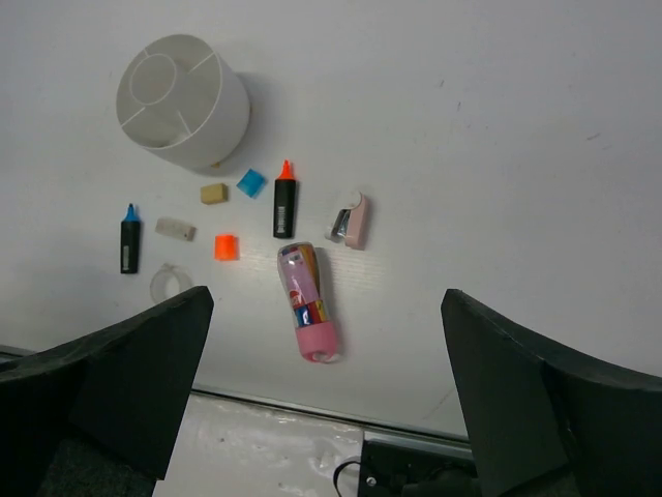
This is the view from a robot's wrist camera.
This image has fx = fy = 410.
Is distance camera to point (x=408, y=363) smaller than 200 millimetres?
no
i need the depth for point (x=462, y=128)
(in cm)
The depth is 47.2 centimetres.
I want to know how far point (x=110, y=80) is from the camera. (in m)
Estimated at 0.622 metres.
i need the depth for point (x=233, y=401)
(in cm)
Estimated at 49.2 centimetres.
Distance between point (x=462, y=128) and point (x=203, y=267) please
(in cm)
Straight line: 36.8 centimetres.
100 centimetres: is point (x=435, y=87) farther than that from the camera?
no
